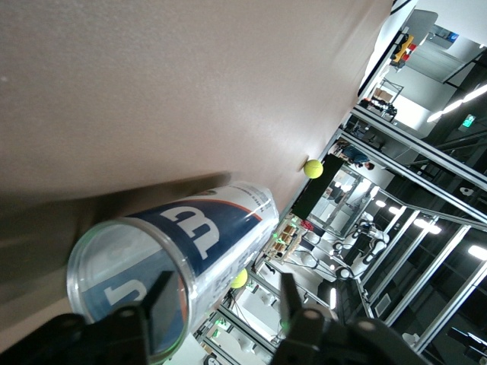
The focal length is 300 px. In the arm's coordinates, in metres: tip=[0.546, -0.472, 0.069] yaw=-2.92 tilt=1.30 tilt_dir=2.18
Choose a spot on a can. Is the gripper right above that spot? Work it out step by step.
Can: pixel (205, 228)
Spot straight below the gripper: (215, 287)
Gap right in the image: about 0.023 m (as if seen from straight overhead; perspective puts the point's pixel left of the landing spot)
Gap up in the image: about 0.006 m
Image right, in the arm's axes = (cos(yaw), sin(yaw)) = (cos(-2.92), sin(-2.92)) = (-0.976, -0.220)
Image up, in the arm's axes = (-sin(yaw), cos(yaw)) = (0.220, -0.976)
Move = gap right * image right + gap up * image up = 0.023 * (-0.976, -0.220) + 0.006 * (0.220, -0.976) = (-0.021, -0.011) m
New position = tip + move = (0.546, -0.472) + (-0.021, -0.011) = (0.525, -0.483) m
Distance to move = sqrt((-0.021)^2 + (-0.011)^2) = 0.024 m
Lined up (within 0.02 m)? 0.024 >= 0.02, so no
